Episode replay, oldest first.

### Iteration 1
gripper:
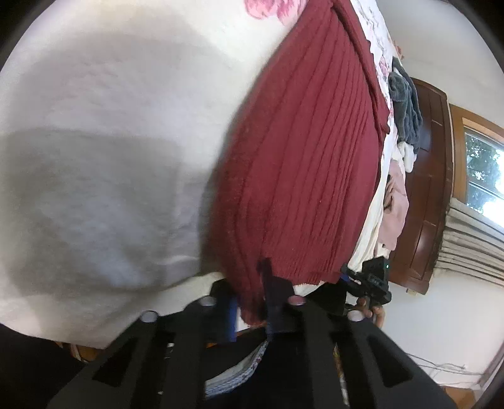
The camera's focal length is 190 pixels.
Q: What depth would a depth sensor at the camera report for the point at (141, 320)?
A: 5.9 centimeters

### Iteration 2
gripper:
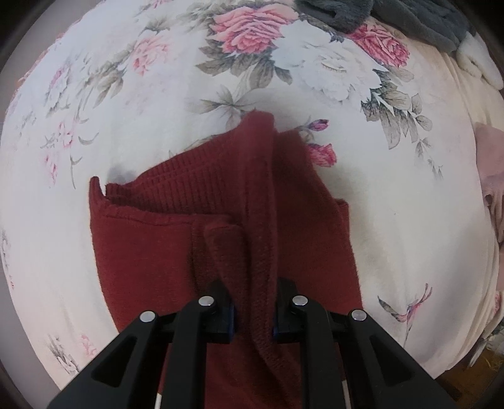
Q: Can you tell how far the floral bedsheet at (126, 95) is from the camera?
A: 19.8 centimeters
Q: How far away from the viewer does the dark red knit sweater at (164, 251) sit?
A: 14.4 centimeters
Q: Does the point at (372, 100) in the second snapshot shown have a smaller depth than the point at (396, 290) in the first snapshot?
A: Yes

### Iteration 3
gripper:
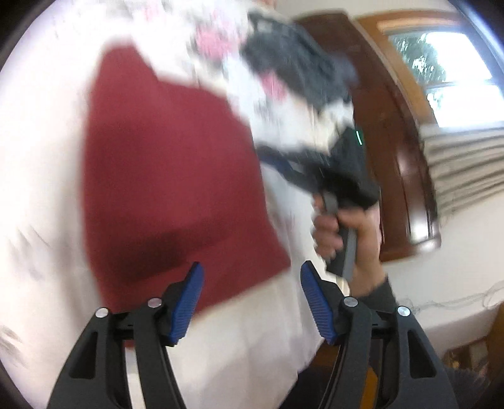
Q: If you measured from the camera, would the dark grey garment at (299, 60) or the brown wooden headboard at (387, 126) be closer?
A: The dark grey garment
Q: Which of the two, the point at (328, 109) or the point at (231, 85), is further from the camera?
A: The point at (328, 109)
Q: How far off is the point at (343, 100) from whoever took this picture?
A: 74.3 centimeters

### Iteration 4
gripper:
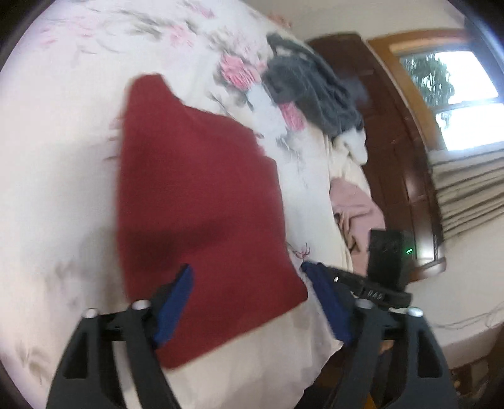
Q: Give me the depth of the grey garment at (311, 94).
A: 50.9 centimeters
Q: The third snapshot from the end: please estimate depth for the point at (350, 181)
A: 16.9 centimeters
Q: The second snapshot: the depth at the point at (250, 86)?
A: 17.9 centimeters
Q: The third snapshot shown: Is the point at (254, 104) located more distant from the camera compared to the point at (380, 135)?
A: No
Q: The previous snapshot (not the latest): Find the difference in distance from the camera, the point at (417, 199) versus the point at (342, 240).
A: 55.4 centimeters
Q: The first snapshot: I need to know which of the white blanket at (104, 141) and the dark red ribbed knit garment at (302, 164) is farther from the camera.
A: The dark red ribbed knit garment
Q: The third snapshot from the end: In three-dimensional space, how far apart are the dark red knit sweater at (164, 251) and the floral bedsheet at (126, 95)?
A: 24.5 centimeters
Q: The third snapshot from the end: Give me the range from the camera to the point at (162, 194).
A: 15.4 centimeters
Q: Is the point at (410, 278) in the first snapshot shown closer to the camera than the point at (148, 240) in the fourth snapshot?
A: No
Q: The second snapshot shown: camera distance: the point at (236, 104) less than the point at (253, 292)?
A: No
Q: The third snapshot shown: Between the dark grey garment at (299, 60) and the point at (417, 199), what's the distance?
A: 92.0 centimeters
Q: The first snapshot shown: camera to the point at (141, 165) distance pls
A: 6.3 centimeters
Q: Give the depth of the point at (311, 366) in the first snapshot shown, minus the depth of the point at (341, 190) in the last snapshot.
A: -56.3 centimeters
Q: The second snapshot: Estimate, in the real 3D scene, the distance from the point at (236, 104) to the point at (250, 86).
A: 2.8 centimeters
